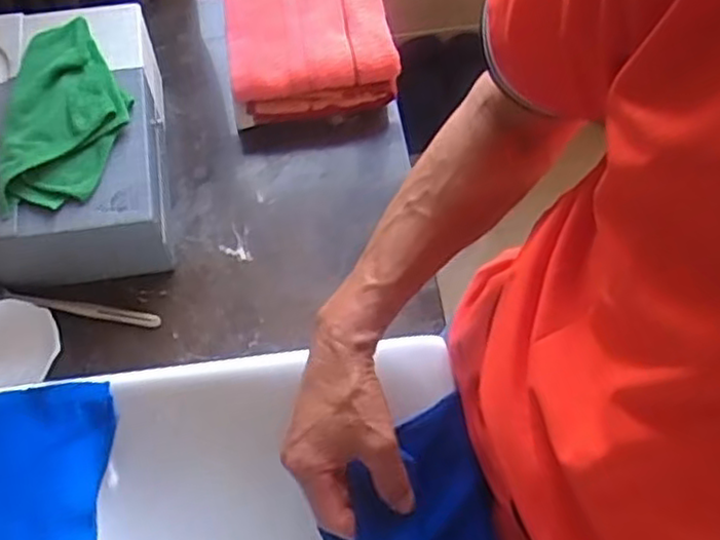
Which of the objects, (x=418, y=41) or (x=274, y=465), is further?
(x=418, y=41)

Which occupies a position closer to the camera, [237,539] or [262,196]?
[237,539]

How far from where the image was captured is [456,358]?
1.880ft

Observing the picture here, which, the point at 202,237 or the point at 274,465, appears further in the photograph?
the point at 202,237

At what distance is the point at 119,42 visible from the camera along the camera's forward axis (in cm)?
70.2

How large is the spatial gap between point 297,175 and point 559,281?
452 millimetres

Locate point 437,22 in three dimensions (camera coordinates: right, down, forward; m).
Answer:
(0.142, -0.461, 1.314)

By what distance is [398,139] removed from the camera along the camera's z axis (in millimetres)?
841

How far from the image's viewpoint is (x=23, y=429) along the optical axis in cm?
55.9

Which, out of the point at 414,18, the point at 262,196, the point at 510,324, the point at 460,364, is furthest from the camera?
the point at 414,18

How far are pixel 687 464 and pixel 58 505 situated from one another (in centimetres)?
44.1

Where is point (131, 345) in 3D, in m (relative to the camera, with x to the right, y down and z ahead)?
(-0.232, 0.076, 0.718)

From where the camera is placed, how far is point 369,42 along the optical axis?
2.514 ft

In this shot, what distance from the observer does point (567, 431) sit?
393 mm

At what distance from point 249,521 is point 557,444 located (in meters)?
0.338

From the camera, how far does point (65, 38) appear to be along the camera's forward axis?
0.656 m

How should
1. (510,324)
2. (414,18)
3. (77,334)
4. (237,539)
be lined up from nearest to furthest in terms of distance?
1. (510,324)
2. (237,539)
3. (77,334)
4. (414,18)

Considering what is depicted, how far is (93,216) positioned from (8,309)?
160mm

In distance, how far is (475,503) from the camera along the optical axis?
569mm

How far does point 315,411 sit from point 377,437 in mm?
45

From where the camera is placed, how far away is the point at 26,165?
0.608 m

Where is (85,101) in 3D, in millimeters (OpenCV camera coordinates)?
(-256, -158, 640)

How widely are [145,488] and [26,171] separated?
0.962ft
